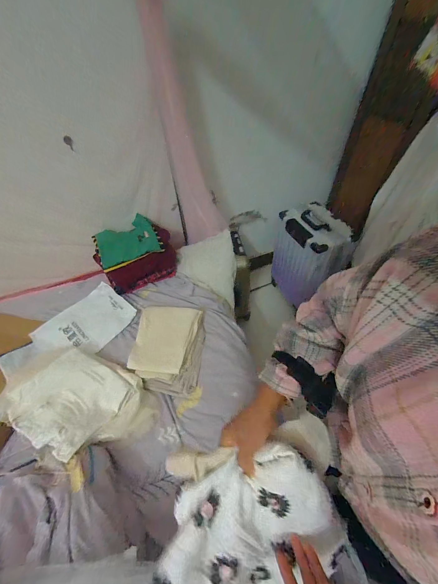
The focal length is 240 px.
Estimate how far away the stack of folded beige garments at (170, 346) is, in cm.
88.8
